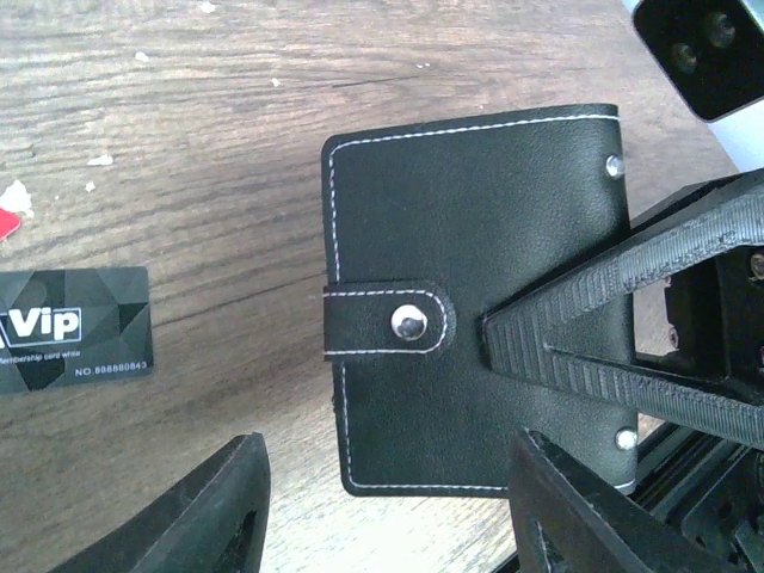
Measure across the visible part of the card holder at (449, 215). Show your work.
Actual span ≈ 10.2 cm
Opposite edges: (470, 118), (484, 495)
Apparent span = sqrt((484 - 470)^2 + (495 - 118)^2) = 377 px
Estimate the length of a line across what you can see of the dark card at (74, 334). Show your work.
Actual span ≈ 5.2 cm
Opposite edges: (71, 270), (77, 384)
Apparent span = sqrt((77 - 71)^2 + (384 - 270)^2) = 114 px
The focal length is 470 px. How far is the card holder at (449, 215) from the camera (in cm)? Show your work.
Depth = focal length * actual span / apparent span = 470 * 10.2 / 377 = 12.7 cm
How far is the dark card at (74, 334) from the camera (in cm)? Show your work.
Depth = focal length * actual span / apparent span = 470 * 5.2 / 114 = 21.4 cm
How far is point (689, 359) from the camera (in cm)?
13.7
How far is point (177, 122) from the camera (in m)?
0.26
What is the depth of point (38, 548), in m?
0.17
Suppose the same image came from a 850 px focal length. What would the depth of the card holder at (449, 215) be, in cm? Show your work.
Depth = focal length * actual span / apparent span = 850 * 10.2 / 377 = 23.0 cm
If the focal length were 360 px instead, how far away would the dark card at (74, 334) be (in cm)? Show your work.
Depth = focal length * actual span / apparent span = 360 * 5.2 / 114 = 16.4 cm
